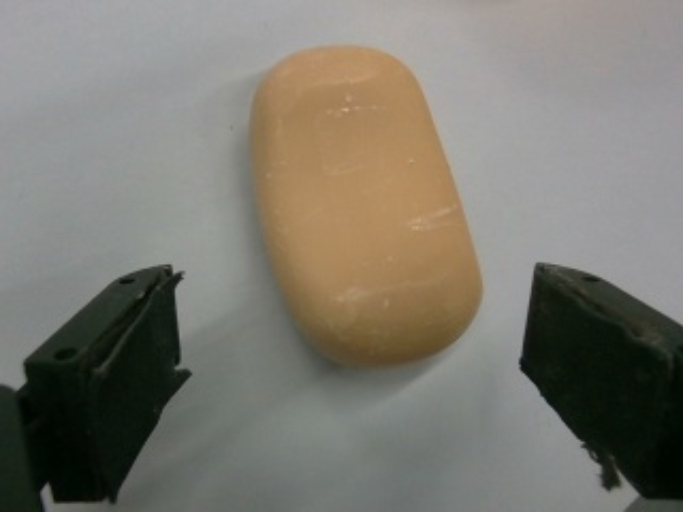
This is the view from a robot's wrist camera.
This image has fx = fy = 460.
The point at (502,284) lies at roughly 15.8 cm from the camera.
The depth of the point at (105,201) is 13.1 cm.
Between the point at (594,20) and the point at (11,316), the more distant from the lens is the point at (594,20).
